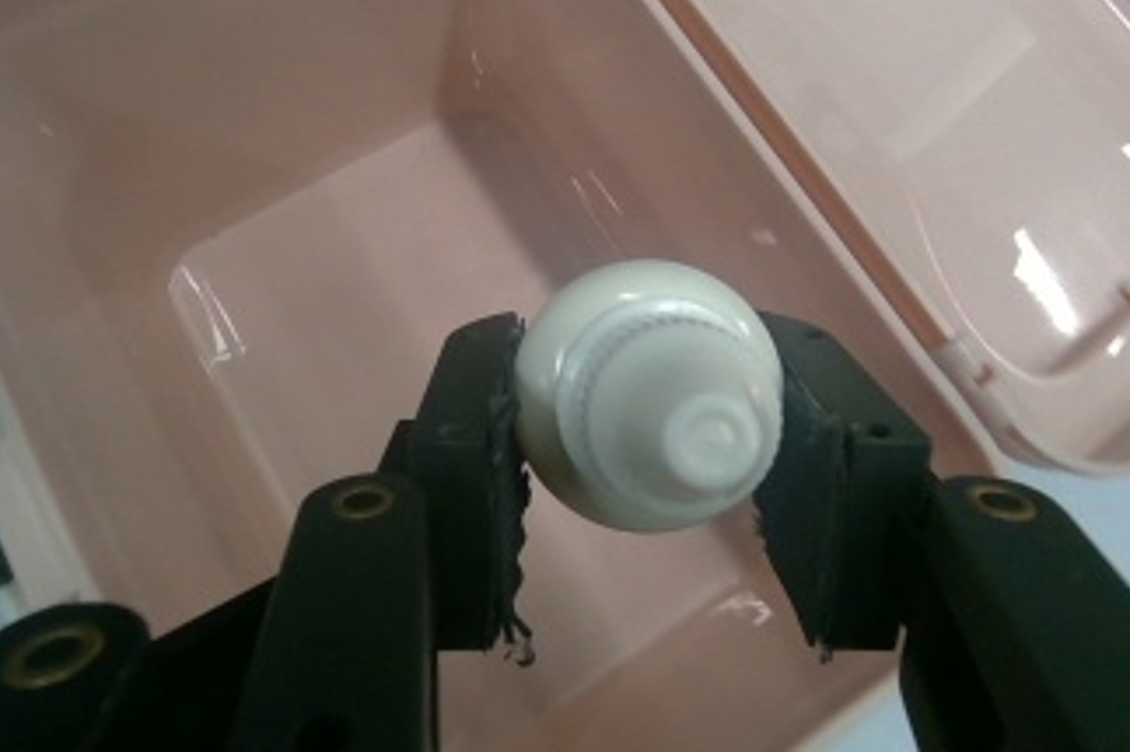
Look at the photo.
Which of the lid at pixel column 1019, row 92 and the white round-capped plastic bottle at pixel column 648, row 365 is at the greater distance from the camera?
lid
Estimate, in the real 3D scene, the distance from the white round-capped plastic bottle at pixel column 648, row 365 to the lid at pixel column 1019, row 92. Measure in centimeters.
19.9
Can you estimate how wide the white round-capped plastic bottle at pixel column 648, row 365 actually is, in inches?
1.1
